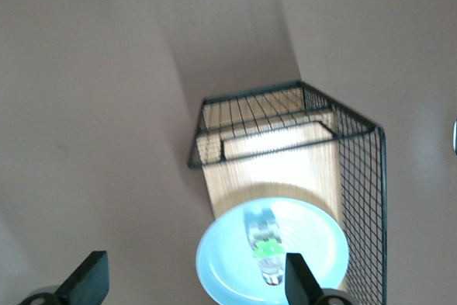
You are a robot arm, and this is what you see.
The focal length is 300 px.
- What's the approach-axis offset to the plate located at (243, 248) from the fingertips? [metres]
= 0.214
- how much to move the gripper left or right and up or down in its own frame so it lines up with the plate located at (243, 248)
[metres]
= right: 0.045, down: 0.076
